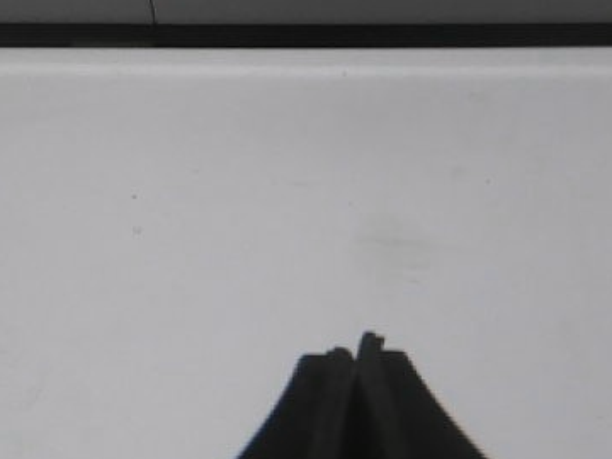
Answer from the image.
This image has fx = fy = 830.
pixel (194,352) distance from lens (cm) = 37.6
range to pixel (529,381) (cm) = 36.8
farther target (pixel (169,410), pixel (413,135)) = pixel (413,135)
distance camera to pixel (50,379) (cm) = 37.0
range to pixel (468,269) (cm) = 39.7
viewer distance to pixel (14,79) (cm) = 45.5
